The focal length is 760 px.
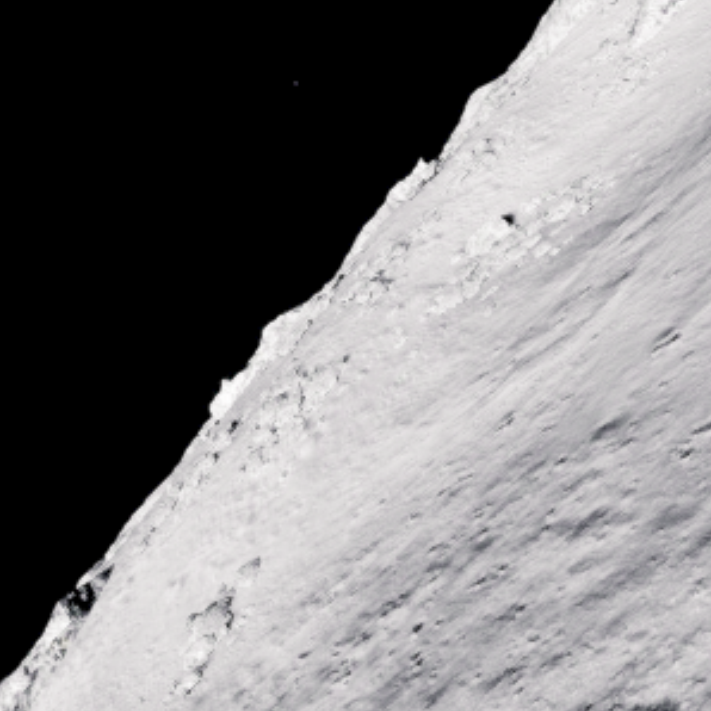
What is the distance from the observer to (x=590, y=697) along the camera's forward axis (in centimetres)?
1132

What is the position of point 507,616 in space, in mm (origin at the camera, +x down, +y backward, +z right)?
(4475, -14970, 2777)

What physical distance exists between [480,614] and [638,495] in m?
3.96

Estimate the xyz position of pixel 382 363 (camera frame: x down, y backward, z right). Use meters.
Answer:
(0.05, -37.46, 1.41)

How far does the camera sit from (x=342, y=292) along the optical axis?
5159 cm

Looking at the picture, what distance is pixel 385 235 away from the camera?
5357cm

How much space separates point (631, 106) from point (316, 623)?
3056cm

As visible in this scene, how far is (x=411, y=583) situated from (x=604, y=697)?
31.5ft

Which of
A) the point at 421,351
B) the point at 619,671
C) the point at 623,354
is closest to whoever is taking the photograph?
the point at 619,671

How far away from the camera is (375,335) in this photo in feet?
133

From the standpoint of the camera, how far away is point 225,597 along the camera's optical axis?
33246 mm

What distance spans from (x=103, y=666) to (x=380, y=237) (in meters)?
30.4

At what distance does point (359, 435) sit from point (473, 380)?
6.93m

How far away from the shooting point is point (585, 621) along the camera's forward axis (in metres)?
12.7

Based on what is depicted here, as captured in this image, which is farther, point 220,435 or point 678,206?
point 220,435

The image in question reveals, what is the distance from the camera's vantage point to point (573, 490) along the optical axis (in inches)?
639

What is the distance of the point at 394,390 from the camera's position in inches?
1358

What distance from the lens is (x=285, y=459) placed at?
38732 mm

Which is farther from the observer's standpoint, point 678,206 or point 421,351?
point 421,351

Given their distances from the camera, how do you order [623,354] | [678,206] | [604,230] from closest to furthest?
[623,354], [678,206], [604,230]

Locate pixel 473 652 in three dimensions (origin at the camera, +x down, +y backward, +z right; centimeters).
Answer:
(508, -1504, 217)

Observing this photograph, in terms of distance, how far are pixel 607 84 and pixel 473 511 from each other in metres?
33.3

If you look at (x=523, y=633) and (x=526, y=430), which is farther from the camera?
(x=526, y=430)
